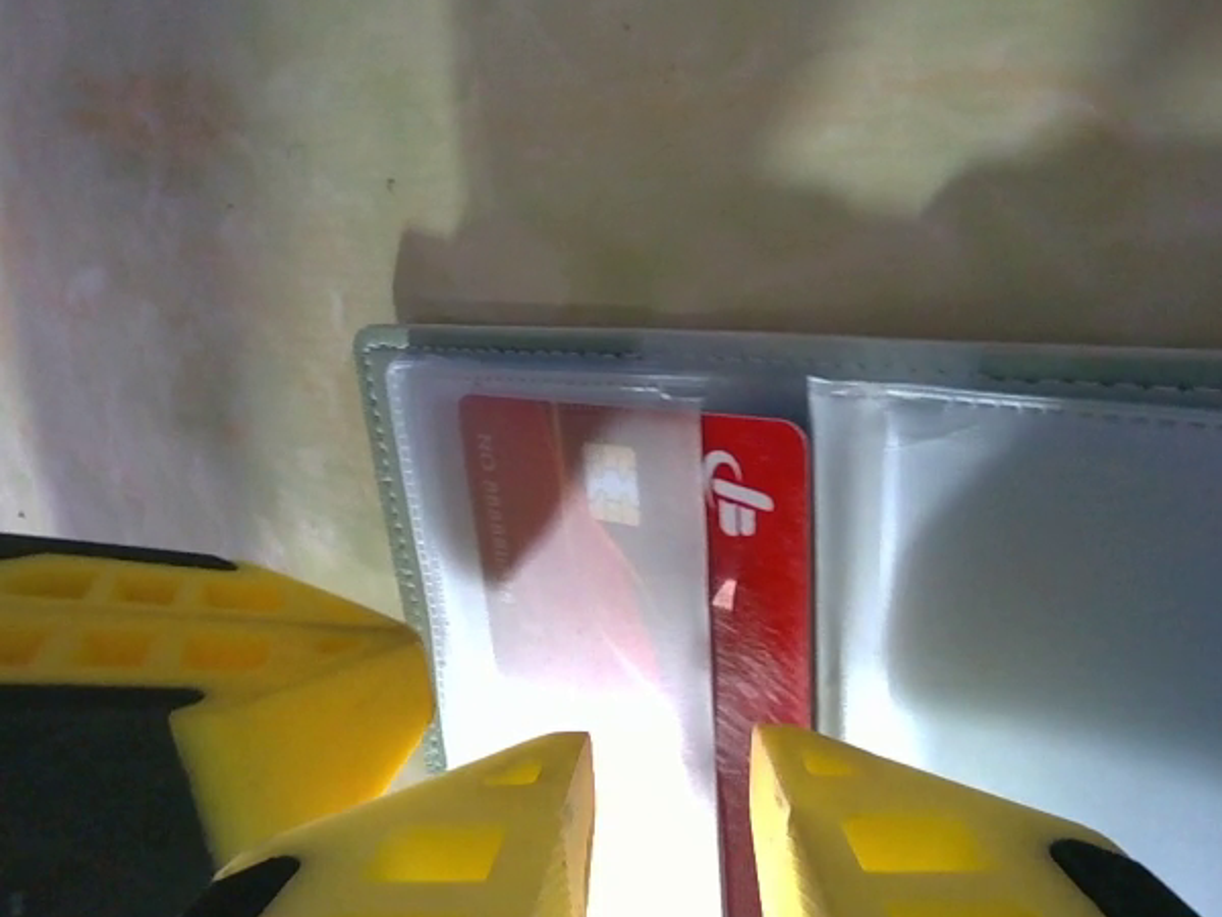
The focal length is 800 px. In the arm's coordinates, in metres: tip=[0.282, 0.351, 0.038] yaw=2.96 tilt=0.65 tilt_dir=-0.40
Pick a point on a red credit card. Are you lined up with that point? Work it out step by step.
Red credit card: at (758, 459)
Going straight down, the gripper lands at: (732, 710)
Error right in the image ≈ 0.004 m
Error up in the image ≈ 0.035 m
Image right, in the arm's axes = (cos(yaw), sin(yaw)) = (cos(2.96), sin(2.96)) = (-0.984, 0.181)
Image up, in the arm's axes = (-sin(yaw), cos(yaw)) = (-0.181, -0.984)
Move = error right × image right + error up × image up = 0.004 × (-0.984, 0.181) + 0.035 × (-0.181, -0.984) = (-0.010, -0.034) m
New position = tip + move = (0.282, 0.351) + (-0.010, -0.034) = (0.272, 0.317) m
Distance to move = √((-0.010)² + (-0.034)²) = 0.035 m
Lined up (within 0.02 m)? 0.035 ≥ 0.02, so no
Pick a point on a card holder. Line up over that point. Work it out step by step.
Card holder: at (1062, 530)
Going straight down, the gripper lands at: (732, 710)
Error right in the image ≈ 0.035 m
Error up in the image ≈ 0.032 m
Image right, in the arm's axes = (cos(yaw), sin(yaw)) = (cos(2.96), sin(2.96)) = (-0.984, 0.181)
Image up, in the arm's axes = (-sin(yaw), cos(yaw)) = (-0.181, -0.984)
Move = error right × image right + error up × image up = 0.035 × (-0.984, 0.181) + 0.032 × (-0.181, -0.984) = (-0.040, -0.025) m
New position = tip + move = (0.282, 0.351) + (-0.040, -0.025) = (0.242, 0.326) m
Distance to move = √((-0.040)² + (-0.025)²) = 0.047 m
Lined up already (within 0.02 m)? 0.047 ≥ 0.02, so no
